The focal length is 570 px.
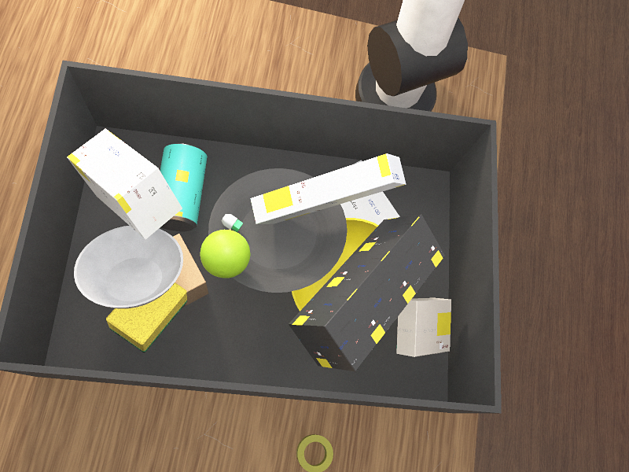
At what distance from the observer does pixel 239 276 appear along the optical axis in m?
0.76

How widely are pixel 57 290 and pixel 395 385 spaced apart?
512mm

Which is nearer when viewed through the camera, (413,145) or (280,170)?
(280,170)

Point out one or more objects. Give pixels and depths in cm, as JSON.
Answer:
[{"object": "bowl", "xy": [128, 267], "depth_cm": 73.9}, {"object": "box", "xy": [424, 327], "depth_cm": 76.7}, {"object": "sponge", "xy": [147, 318], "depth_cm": 71.5}]

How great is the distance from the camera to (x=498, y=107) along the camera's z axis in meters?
1.03

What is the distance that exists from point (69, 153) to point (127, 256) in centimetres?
18.5

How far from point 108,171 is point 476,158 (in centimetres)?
51.9

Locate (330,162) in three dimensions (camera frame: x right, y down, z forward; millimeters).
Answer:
(27, -122, 952)

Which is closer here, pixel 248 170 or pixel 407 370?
pixel 407 370

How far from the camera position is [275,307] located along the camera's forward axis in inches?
34.25

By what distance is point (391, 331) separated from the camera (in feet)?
2.89

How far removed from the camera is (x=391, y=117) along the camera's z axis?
2.689 ft

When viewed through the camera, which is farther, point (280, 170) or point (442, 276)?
point (442, 276)

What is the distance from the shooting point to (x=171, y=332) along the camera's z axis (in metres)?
0.84

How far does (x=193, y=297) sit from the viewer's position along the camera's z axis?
2.725 feet

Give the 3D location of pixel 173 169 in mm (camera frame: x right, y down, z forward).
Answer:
(-207, -98, 845)

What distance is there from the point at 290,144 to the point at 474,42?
4.115 ft

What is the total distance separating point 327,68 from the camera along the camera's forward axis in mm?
1007
